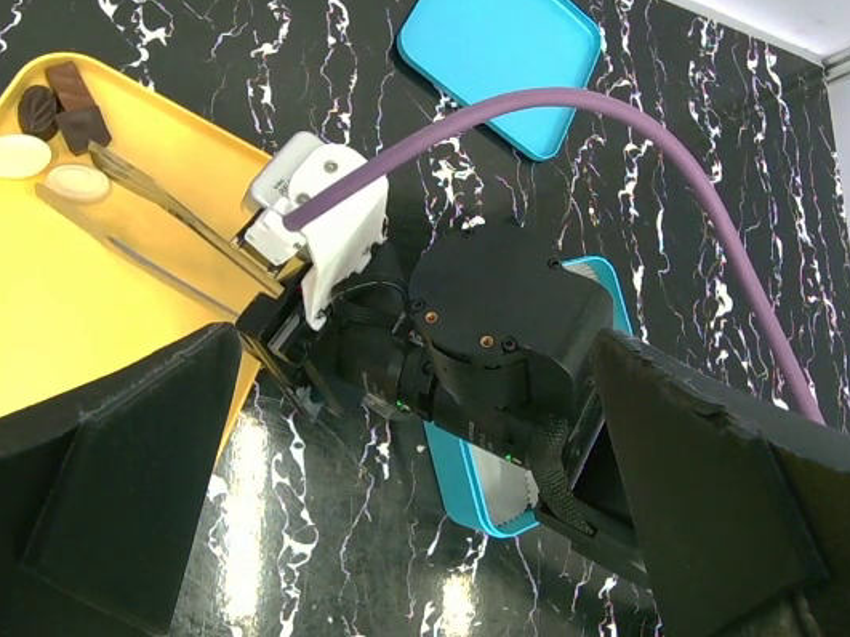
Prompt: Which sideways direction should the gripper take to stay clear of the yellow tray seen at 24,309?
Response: right

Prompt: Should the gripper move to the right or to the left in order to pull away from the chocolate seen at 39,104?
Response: right

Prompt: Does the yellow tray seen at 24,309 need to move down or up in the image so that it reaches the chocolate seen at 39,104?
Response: up

